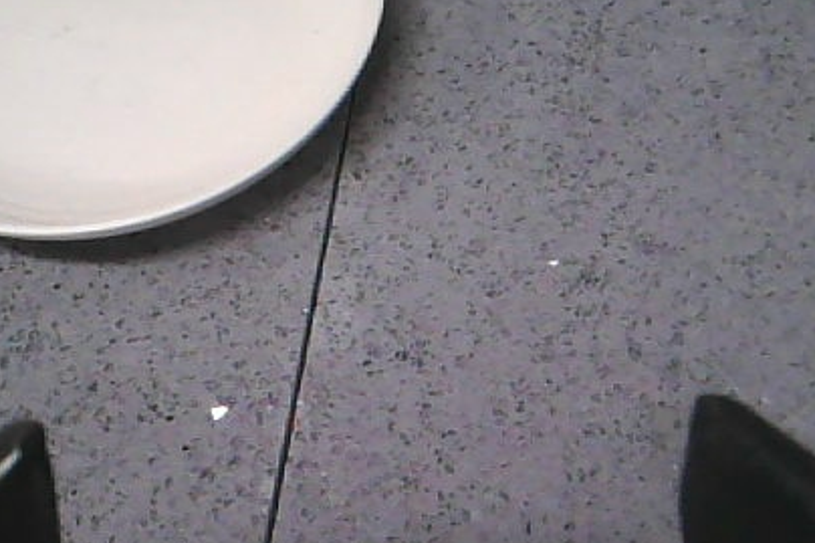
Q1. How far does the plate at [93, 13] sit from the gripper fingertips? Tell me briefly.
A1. Straight-line range from the fingertips to the plate: 11.3 in.

